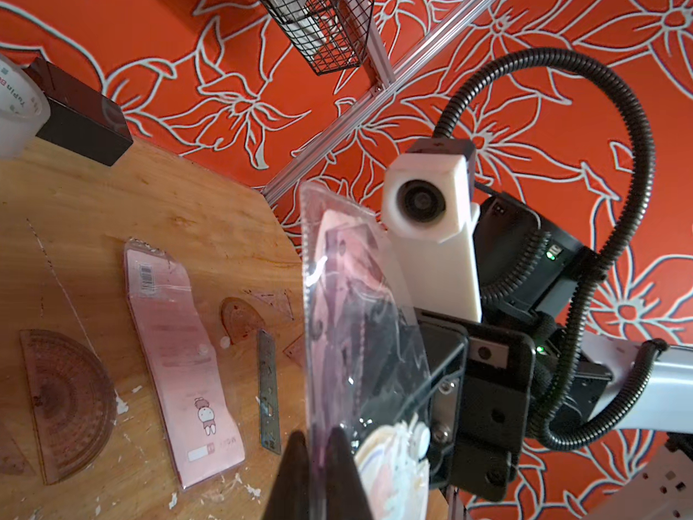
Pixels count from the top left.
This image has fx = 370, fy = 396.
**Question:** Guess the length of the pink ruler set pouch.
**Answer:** Roughly 22.1 cm

